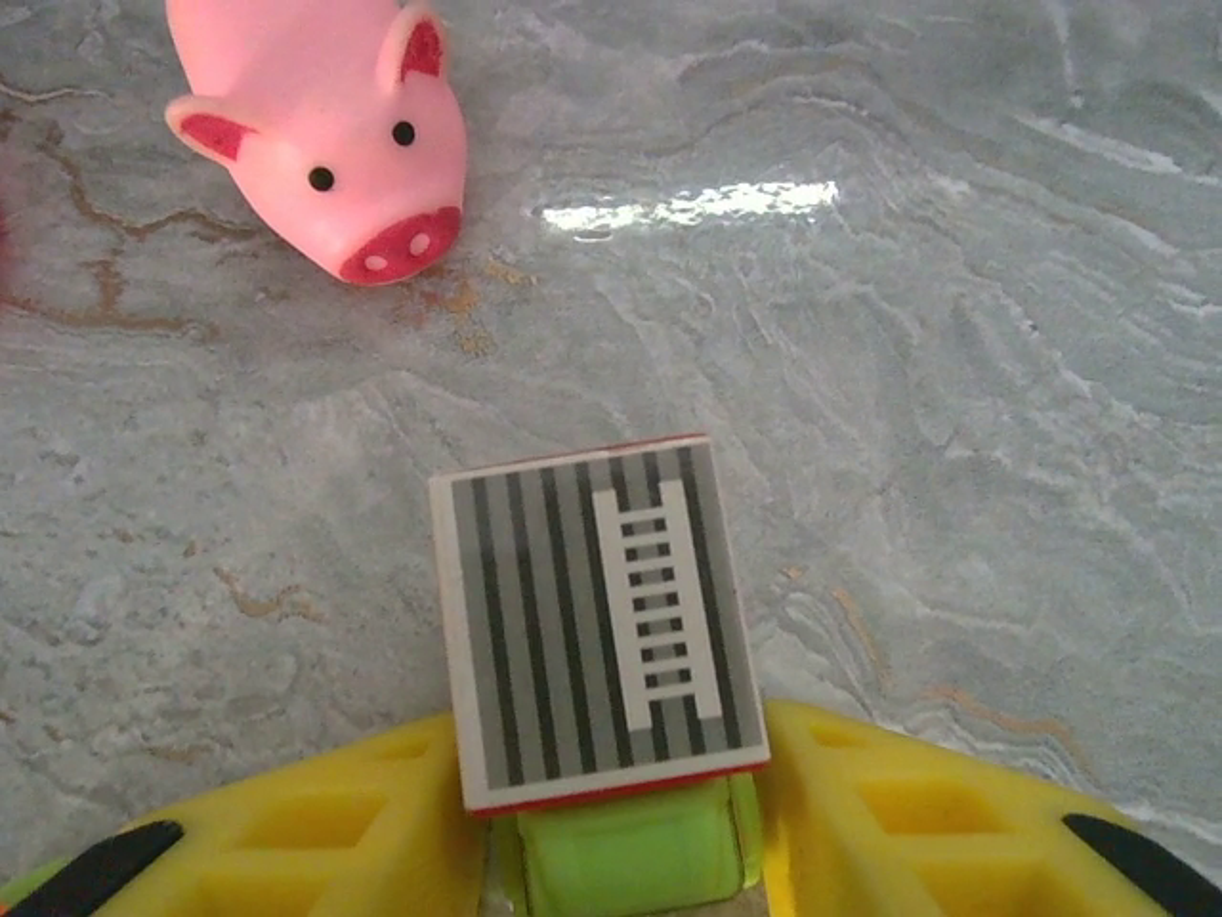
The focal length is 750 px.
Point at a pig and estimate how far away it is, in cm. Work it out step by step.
Pixel: (325, 104)
Edge pixels: (184, 143), (466, 143)
Span in the image = 466 - 184 = 282 px
True span: about 3.3 cm
Depth = focal length * true span / span in the image = 750 * 3.3 / 282 = 8.8 cm
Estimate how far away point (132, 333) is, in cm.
10.7
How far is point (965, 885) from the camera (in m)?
0.059
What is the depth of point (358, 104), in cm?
8.6
